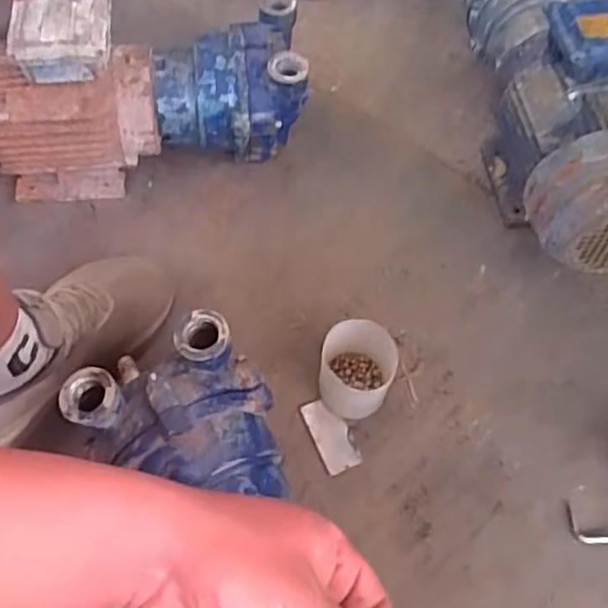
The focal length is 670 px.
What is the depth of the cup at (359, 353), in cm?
71.5
